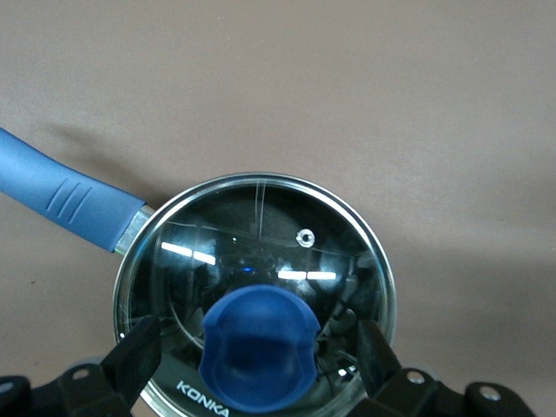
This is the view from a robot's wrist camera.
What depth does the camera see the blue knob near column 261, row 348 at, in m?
approximately 0.159 m
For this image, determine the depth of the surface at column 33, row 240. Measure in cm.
approximately 27.4 cm
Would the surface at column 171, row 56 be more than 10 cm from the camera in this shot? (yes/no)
yes
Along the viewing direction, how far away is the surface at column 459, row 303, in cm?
approximately 30.4 cm
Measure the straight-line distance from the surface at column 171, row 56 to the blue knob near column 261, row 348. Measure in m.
approximately 0.241 m
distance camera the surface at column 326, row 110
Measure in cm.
approximately 28.9 cm
